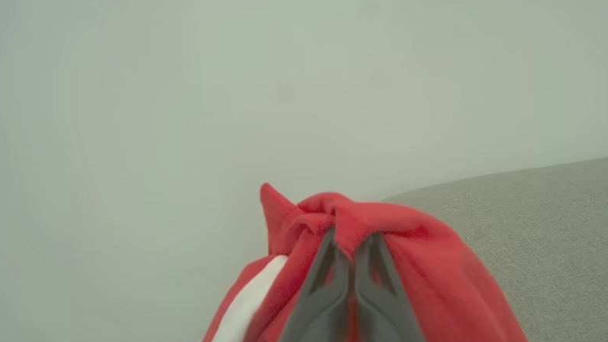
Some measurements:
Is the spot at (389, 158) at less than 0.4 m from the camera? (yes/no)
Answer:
no
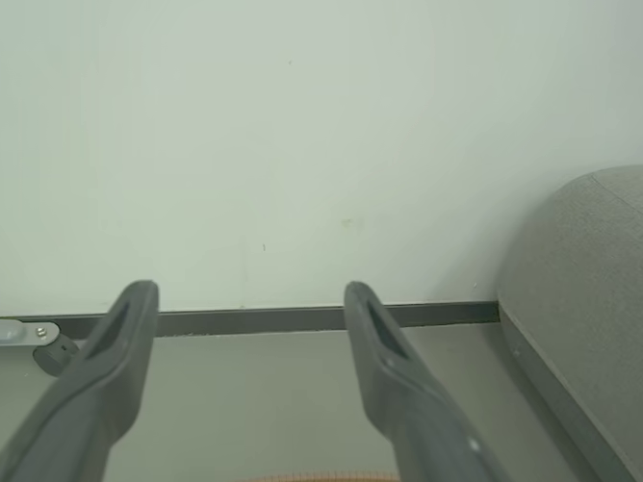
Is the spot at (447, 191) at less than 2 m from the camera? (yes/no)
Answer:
yes
